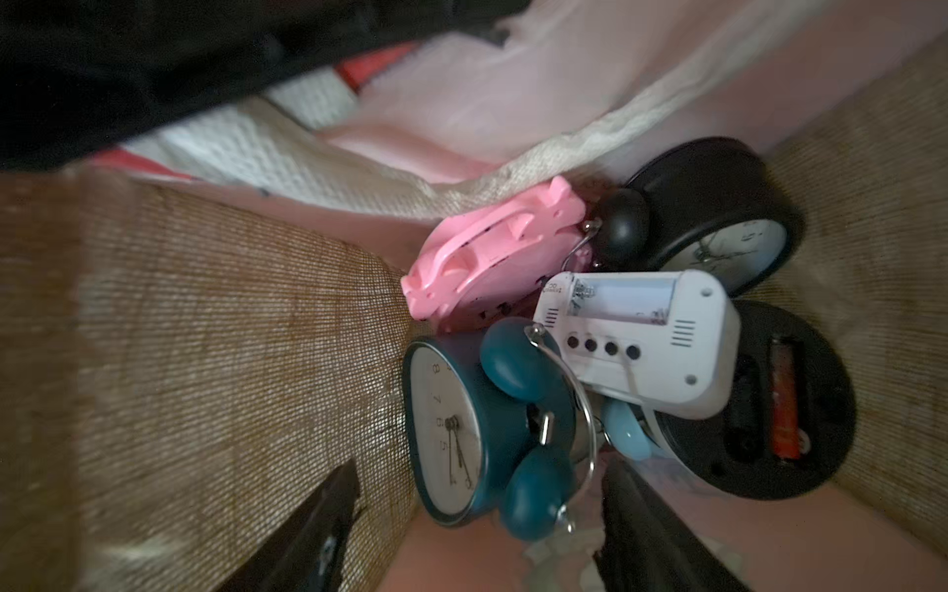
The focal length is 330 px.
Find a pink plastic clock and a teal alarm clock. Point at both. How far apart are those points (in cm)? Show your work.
Pink plastic clock: pixel (492, 251), depth ≈ 16.0 cm
Teal alarm clock: pixel (489, 397), depth ≈ 13.5 cm
Gap across the image ≈ 5.8 cm
Depth gap = 16.0 - 13.5 = 2.5 cm
Distance = √(gap across the image² + depth gap²) = √(5.8² + 2.5²) = 6.3 cm
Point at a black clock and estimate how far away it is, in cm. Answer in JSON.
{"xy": [726, 227], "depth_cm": 15.5}
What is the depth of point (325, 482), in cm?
8.3
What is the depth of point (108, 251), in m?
0.081
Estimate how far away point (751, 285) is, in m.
0.184
